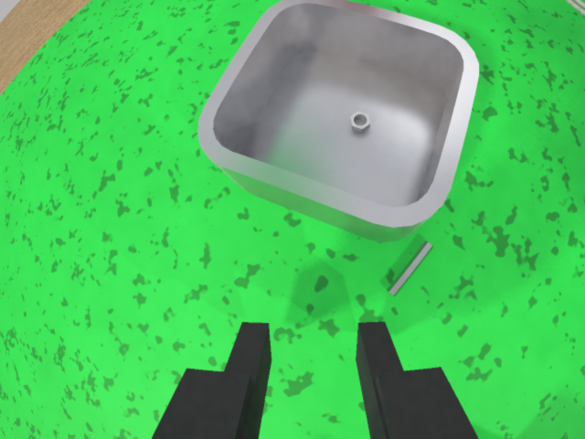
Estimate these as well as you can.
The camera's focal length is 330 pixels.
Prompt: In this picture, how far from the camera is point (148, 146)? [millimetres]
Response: 191 mm.

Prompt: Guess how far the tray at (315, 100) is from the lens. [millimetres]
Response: 173 mm.

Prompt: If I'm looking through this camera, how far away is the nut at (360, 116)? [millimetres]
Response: 163 mm.

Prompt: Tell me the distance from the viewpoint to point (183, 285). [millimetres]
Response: 169 mm.

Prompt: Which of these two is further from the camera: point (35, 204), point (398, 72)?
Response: Point (35, 204).

